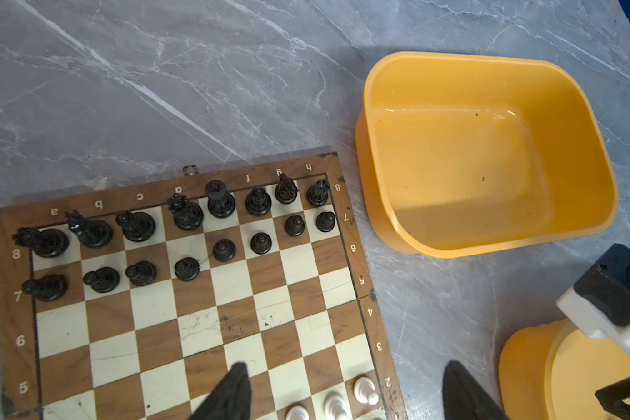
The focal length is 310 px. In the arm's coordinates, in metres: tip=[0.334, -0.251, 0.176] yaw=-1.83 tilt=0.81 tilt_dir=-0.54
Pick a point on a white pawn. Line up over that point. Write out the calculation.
White pawn: pixel (363, 387)
Spot straight below the gripper: (290, 339)
Gap right in the image: about 0.054 m
Gap up in the image: about -0.033 m
Image right, in the arm's axes = (cos(yaw), sin(yaw)) = (cos(-1.83), sin(-1.83)) = (-0.256, -0.967)
Image up, in the arm's axes = (-sin(yaw), cos(yaw)) = (0.967, -0.256)
Move = gap right * image right + gap up * image up = 0.054 * (-0.256, -0.967) + (-0.033) * (0.967, -0.256) = (-0.046, -0.044) m
New position = tip + move = (0.334, -0.251) + (-0.046, -0.044) = (0.288, -0.295) m
Length of the move = sqrt((-0.046)^2 + (-0.044)^2) = 0.064 m
Lined up before moving (within 0.02 m)? 0.064 >= 0.02, so no
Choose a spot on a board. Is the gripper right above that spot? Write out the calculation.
Board: pixel (115, 361)
Spot straight below the gripper: (290, 339)
Gap right in the image: about -0.111 m
Gap up in the image: about -0.011 m
Image right, in the arm's axes = (cos(yaw), sin(yaw)) = (cos(-1.83), sin(-1.83)) = (-0.256, -0.967)
Image up, in the arm's axes = (-sin(yaw), cos(yaw)) = (0.967, -0.256)
Move = gap right * image right + gap up * image up = -0.111 * (-0.256, -0.967) + (-0.011) * (0.967, -0.256) = (0.018, 0.110) m
New position = tip + move = (0.334, -0.251) + (0.018, 0.110) = (0.352, -0.141) m
Length of the move = sqrt(0.018^2 + 0.110^2) = 0.111 m
Lined up (within 0.02 m)? 0.111 >= 0.02, so no
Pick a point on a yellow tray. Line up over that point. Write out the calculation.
Yellow tray: pixel (484, 162)
Spot straight below the gripper: (290, 339)
Gap right in the image: about 0.201 m
Gap up in the image: about 0.161 m
Image right, in the arm's axes = (cos(yaw), sin(yaw)) = (cos(-1.83), sin(-1.83)) = (-0.256, -0.967)
Image up, in the arm's axes = (-sin(yaw), cos(yaw)) = (0.967, -0.256)
Move = gap right * image right + gap up * image up = 0.201 * (-0.256, -0.967) + 0.161 * (0.967, -0.256) = (0.104, -0.236) m
New position = tip + move = (0.334, -0.251) + (0.104, -0.236) = (0.438, -0.487) m
Length of the move = sqrt(0.104^2 + (-0.236)^2) = 0.258 m
Lined up before moving (within 0.02 m)? 0.258 >= 0.02, so no
